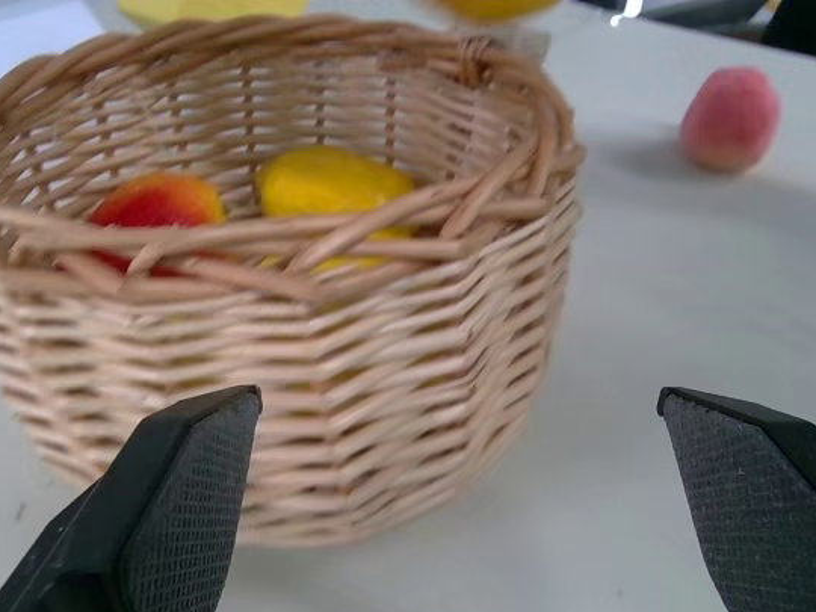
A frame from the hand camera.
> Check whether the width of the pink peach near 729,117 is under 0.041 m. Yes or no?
No
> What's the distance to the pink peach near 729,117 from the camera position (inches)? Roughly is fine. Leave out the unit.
15
